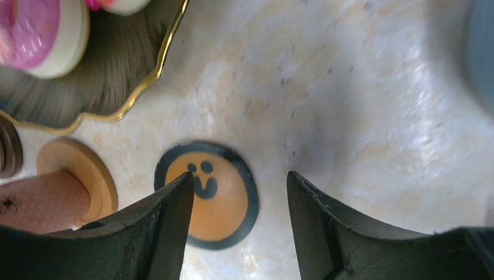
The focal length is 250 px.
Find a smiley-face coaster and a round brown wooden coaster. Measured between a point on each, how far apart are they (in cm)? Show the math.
Smiley-face coaster: pixel (225, 208), depth ≈ 17.8 cm
Round brown wooden coaster: pixel (64, 154), depth ≈ 21.5 cm
Offset in the image plane ≈ 14.7 cm
Depth offset = 21.5 − 17.8 = 3.7 cm
Distance = √(offset in the image plane² + depth offset²) = √(14.7² + 3.7²) = 15.2 cm
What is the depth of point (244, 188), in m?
0.168
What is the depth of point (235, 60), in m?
0.144
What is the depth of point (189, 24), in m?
0.147
